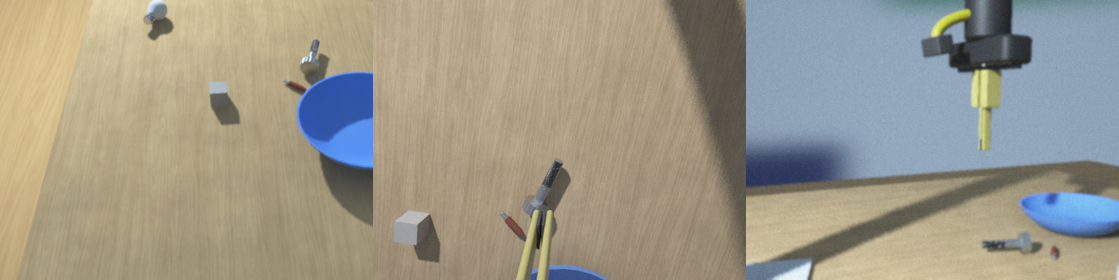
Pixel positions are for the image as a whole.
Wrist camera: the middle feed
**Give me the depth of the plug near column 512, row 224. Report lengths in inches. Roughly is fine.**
11

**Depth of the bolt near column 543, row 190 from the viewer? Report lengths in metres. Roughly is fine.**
0.27

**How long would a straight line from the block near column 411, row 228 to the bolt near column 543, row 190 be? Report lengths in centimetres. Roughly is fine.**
16

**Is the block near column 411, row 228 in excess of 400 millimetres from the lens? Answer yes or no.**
no

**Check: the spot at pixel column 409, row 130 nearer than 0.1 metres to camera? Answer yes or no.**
no

